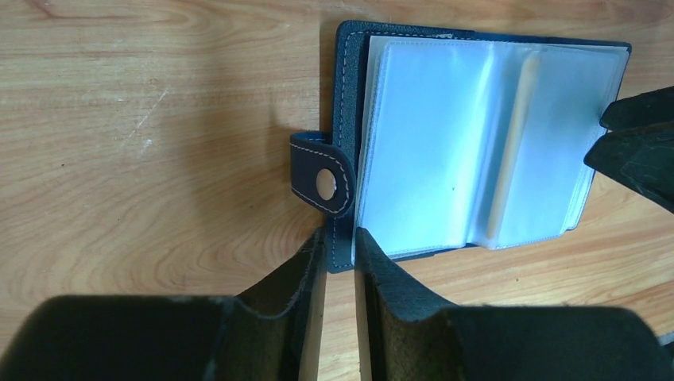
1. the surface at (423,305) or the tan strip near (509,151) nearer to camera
the surface at (423,305)
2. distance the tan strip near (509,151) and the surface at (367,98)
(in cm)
approximately 7.3 cm
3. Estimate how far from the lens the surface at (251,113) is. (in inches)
approximately 4.9 in
